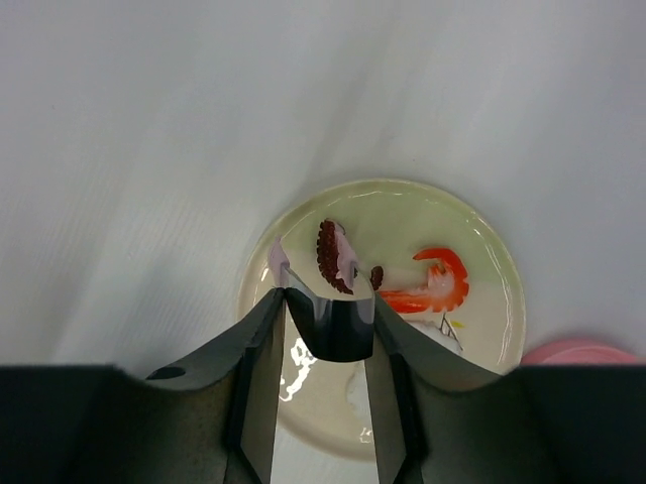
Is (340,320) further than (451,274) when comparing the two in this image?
No

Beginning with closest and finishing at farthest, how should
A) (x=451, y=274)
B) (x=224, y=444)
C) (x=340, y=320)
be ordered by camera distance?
(x=224, y=444), (x=340, y=320), (x=451, y=274)

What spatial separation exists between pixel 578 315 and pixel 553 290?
2.8 centimetres

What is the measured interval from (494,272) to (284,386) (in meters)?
0.18

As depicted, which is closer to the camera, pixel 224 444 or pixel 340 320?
pixel 224 444

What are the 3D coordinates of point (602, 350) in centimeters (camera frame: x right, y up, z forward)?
(20.4, -7.7, 29.0)

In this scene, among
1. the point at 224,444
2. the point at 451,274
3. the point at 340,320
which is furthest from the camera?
the point at 451,274

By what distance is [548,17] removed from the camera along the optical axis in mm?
276

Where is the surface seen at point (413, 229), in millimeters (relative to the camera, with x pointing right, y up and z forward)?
(62, 12, 284)

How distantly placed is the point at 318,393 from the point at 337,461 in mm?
61

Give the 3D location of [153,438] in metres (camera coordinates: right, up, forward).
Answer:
(-0.020, -0.022, 0.044)

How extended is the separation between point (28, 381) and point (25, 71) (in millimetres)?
343

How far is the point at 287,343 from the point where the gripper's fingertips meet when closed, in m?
0.15

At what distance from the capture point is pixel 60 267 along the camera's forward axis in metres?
0.29

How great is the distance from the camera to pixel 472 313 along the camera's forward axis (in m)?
0.29

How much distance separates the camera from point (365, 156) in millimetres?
286

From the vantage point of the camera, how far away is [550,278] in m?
0.29

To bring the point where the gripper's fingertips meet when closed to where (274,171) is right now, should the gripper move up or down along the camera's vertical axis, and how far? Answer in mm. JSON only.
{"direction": "up", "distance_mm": 73}

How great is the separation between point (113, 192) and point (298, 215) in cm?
13.8

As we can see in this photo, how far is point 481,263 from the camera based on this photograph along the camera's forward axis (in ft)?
0.94

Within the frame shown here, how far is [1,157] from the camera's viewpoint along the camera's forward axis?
0.945ft

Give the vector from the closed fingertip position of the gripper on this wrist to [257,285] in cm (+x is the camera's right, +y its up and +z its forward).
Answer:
(-4.9, -1.0, 14.0)

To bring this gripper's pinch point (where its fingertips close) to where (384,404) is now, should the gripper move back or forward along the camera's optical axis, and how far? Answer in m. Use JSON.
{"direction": "back", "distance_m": 0.057}

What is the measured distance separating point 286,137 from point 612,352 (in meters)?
0.29

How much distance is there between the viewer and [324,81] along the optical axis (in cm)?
28.1

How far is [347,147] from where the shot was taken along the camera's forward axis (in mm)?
286
